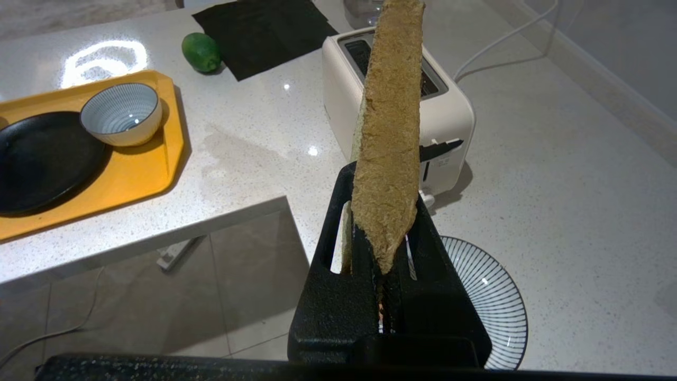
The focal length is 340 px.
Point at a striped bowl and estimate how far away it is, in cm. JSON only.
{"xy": [120, 114], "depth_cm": 57.2}
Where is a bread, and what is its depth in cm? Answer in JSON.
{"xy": [386, 171], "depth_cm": 8.8}
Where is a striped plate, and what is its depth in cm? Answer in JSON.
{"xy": [490, 286], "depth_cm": 41.7}
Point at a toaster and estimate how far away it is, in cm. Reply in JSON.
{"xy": [447, 114], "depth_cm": 37.3}
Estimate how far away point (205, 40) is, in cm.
63.6
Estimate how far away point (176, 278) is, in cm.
130.4
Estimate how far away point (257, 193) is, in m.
0.514
